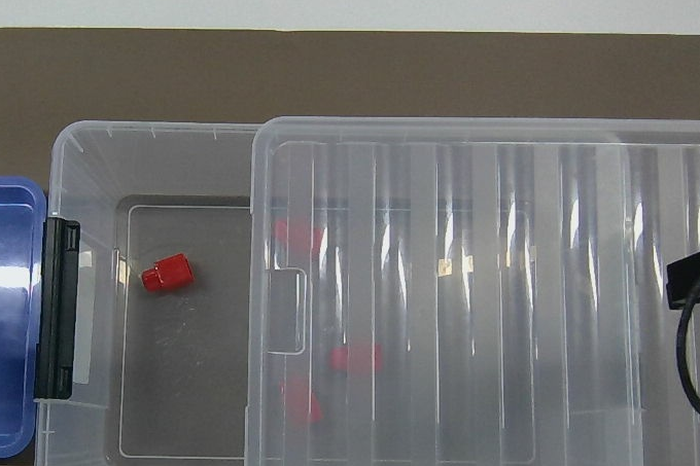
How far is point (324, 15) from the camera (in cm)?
90.6
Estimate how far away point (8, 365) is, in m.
0.845
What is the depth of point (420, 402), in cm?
67.7
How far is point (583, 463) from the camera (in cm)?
66.6
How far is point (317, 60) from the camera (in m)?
0.893
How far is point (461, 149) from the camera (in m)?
0.702
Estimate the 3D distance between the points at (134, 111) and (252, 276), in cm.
33.9
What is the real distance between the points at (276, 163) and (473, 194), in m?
0.197
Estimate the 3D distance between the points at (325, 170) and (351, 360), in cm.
18.8
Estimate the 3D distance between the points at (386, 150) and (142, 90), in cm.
35.4
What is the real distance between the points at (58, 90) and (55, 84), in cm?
0.8
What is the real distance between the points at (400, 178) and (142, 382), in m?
0.386
